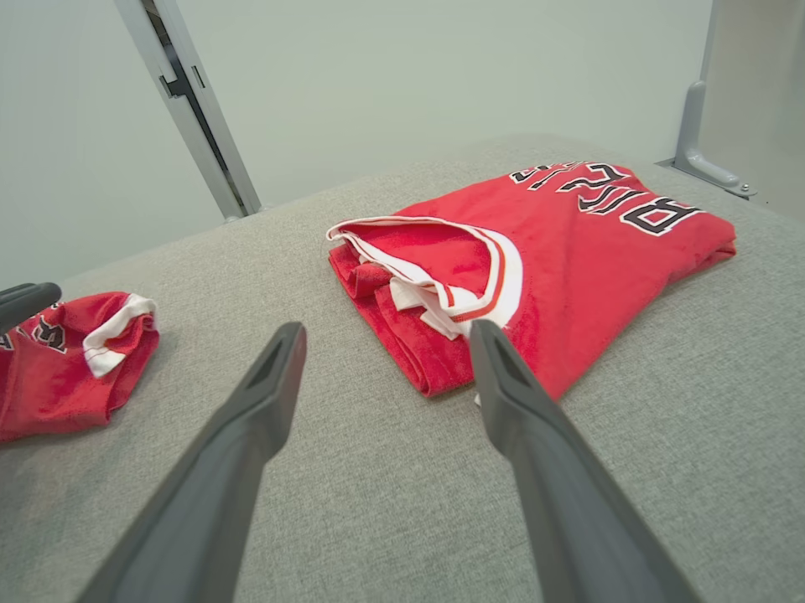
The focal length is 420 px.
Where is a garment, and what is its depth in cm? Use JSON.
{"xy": [542, 252], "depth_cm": 23.5}
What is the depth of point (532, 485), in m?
0.07
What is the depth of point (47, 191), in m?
0.72
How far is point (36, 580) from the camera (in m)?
0.18
